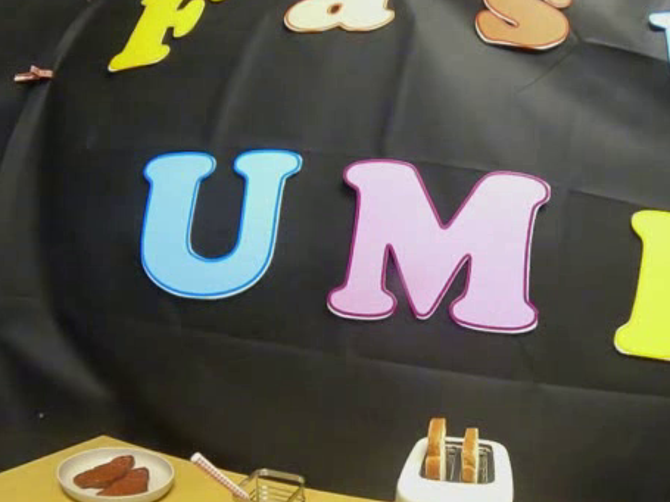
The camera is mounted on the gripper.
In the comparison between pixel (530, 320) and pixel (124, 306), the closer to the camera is pixel (530, 320).
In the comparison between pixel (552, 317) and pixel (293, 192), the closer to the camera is pixel (552, 317).
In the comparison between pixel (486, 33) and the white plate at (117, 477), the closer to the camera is the white plate at (117, 477).
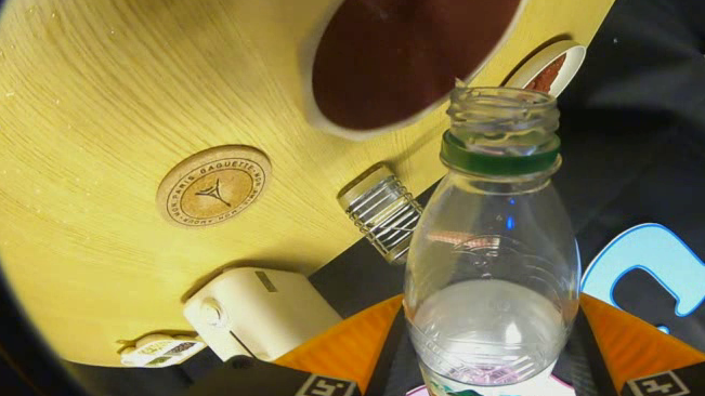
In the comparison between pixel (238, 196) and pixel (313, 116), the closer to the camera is pixel (313, 116).
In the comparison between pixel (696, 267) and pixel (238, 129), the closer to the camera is pixel (238, 129).
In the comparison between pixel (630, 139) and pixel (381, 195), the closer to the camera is pixel (381, 195).
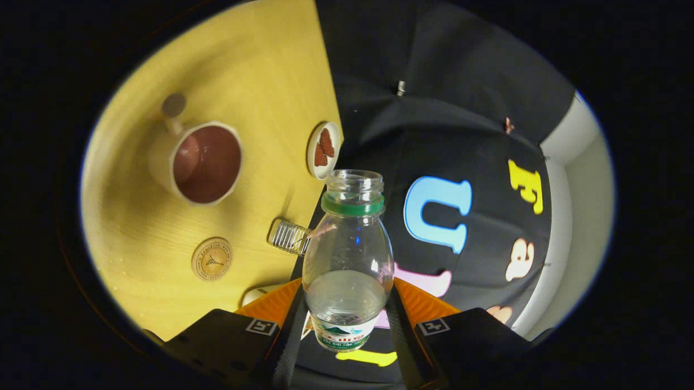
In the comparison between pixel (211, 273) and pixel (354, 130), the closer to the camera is pixel (211, 273).
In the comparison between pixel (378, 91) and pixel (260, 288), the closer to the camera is pixel (260, 288).
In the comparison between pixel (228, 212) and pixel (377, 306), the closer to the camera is pixel (377, 306).
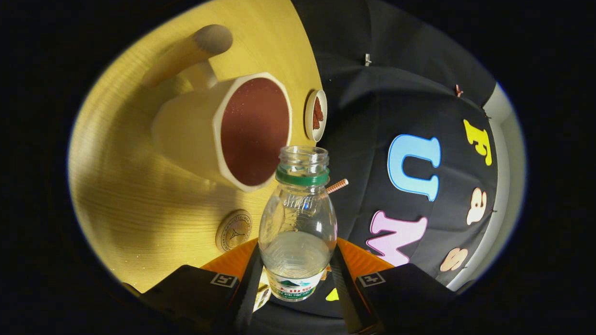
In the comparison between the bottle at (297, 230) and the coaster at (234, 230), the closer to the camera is the bottle.
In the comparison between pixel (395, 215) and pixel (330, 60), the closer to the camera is pixel (395, 215).
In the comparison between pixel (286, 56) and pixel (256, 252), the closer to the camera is pixel (256, 252).
